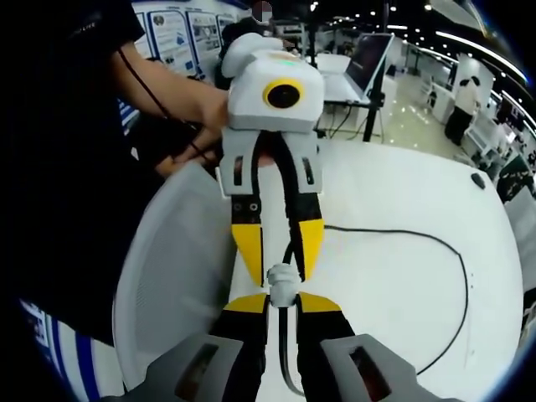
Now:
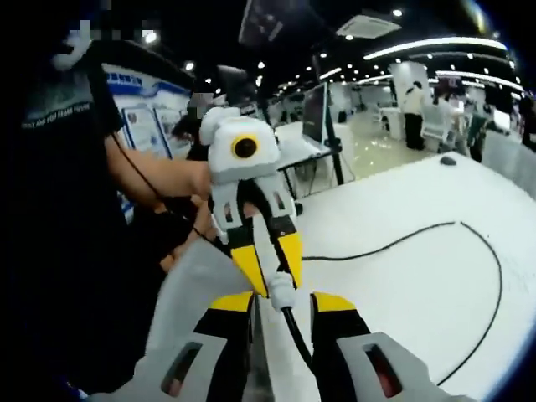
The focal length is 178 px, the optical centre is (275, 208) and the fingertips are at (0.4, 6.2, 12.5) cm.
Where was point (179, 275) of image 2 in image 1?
[165, 202]
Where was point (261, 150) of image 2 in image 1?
[303, 104]
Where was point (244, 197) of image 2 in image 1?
[263, 149]
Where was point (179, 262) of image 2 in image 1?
[168, 184]
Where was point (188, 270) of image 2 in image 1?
[175, 199]
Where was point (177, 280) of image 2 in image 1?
[161, 207]
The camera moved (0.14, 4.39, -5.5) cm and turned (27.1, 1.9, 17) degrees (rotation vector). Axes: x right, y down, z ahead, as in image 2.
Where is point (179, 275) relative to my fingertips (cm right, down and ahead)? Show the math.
Same point in image 1: (165, 202)
Lens distortion: too large to triangulate
Estimated depth: about 26.7 cm
Right of the camera: about -17.0 cm
Down from the camera: about 12.0 cm
Offset = (right, down, depth) - fingertips = (-17.0, 12.0, 26.7) - (0.4, 6.2, 12.5) = (-17.4, 5.8, 14.2) cm
Would the fingertips close on that exact spot? no
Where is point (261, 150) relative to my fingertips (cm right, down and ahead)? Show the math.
Same point in image 1: (303, 104)
Lens distortion: large, but it has little effect on this depth
Corrected for the turn = (303, 104) rotated by (-27.1, -1.9, -17) degrees = (278, 195)
Parallax in y = 195 - 150 = 45 px
Pixels from centre = 195 - 208 = -13 px
Depth = (focal length * move down - pixels from centre * move ahead) / parallax = (178 * 4.39 - (-13) * (-5.5)) / 45 = (781.42 - 71.5) / 45 = 709.92 / 45 = 15.8 cm
Right of the camera: about -1.2 cm
Down from the camera: about -5.4 cm
Offset = (right, down, depth) - fingertips = (-1.2, -5.4, 15.8) - (0.4, 6.2, 12.5) = (-1.6, -11.6, 3.3) cm
Would the fingertips close on that exact spot? no
